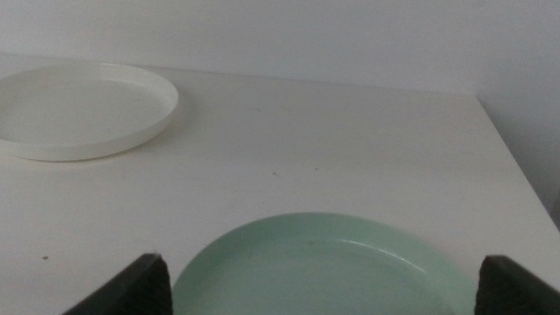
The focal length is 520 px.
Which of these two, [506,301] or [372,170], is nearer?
[506,301]

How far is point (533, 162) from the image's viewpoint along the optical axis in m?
0.676

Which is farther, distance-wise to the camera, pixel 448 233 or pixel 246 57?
pixel 246 57

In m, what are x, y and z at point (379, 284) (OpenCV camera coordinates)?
(0.066, 0.084, 0.341)

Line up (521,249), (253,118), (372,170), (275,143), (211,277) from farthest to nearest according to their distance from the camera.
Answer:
(253,118), (275,143), (372,170), (521,249), (211,277)

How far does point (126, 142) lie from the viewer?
18.21 inches

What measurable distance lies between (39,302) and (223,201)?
0.492 feet

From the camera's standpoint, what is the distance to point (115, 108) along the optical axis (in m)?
0.544

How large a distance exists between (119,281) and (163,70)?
1.842 feet

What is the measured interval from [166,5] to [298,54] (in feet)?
0.526

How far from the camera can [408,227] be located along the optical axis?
400mm

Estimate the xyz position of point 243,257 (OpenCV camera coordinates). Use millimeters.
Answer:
(-25, 67, 350)

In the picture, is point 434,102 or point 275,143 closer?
point 275,143

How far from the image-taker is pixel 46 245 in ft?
1.162

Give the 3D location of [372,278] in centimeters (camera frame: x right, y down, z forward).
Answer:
(6.2, 8.1, 34.7)

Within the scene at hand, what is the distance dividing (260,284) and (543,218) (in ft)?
0.820

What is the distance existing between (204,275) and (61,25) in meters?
0.421

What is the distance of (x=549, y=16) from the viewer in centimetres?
58.0

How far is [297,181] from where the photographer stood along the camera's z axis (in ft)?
1.463

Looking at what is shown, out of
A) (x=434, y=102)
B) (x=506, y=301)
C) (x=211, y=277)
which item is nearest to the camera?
(x=506, y=301)

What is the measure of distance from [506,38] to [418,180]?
250 millimetres

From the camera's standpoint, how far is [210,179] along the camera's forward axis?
1.438 ft

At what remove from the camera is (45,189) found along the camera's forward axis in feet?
1.348
